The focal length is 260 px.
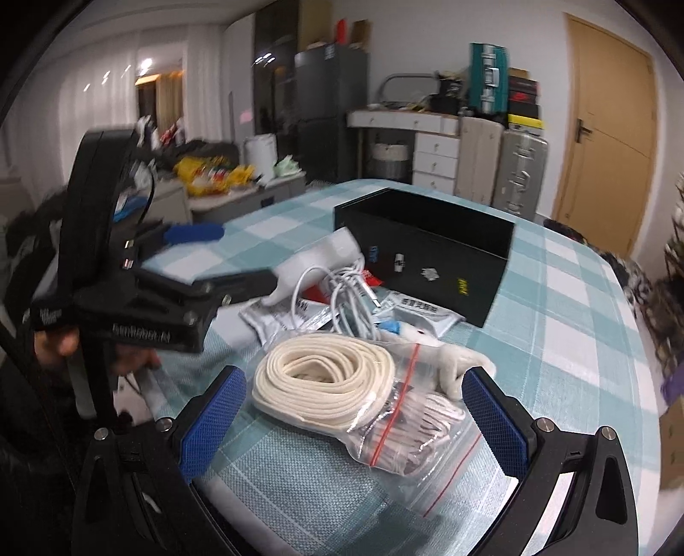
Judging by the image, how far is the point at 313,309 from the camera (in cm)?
21.8

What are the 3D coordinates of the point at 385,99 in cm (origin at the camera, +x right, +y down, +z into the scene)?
(28.9, -185.3, 196.2)

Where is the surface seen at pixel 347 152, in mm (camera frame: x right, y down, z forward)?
(-69, -1342, 2189)

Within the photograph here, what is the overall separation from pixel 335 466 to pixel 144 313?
0.438 feet

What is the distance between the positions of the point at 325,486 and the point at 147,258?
0.206 meters

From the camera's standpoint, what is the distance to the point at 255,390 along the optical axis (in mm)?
142

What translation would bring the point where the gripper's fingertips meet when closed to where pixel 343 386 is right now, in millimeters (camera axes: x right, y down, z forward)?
(-7, 11, 3)

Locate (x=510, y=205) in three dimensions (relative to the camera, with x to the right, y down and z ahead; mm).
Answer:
(1114, -650, 1570)

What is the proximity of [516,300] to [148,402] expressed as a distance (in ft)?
1.244

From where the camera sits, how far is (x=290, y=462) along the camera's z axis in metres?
0.133

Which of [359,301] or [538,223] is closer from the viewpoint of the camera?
[359,301]

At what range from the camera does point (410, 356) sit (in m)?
0.149

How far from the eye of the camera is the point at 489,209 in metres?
0.544

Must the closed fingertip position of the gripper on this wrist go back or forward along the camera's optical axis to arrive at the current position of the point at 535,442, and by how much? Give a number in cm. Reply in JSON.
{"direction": "back", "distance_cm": 7.3}

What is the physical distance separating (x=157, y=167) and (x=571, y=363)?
210.3 cm

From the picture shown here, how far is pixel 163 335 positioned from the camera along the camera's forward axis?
0.319ft

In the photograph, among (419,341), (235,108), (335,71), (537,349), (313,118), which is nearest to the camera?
(419,341)

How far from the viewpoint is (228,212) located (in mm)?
892

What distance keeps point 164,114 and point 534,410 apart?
17.805 feet

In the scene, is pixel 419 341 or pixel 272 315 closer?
pixel 419 341

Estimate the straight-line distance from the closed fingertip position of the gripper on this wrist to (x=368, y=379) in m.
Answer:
0.012

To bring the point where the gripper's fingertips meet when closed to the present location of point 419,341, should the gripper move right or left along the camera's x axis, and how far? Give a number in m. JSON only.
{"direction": "right", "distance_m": 0.043}

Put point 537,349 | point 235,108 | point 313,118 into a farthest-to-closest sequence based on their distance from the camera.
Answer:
point 235,108, point 313,118, point 537,349

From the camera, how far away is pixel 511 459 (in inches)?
2.40

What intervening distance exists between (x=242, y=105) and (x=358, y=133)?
171.9cm

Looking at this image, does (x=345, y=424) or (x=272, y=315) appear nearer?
(x=345, y=424)

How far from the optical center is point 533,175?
1349mm
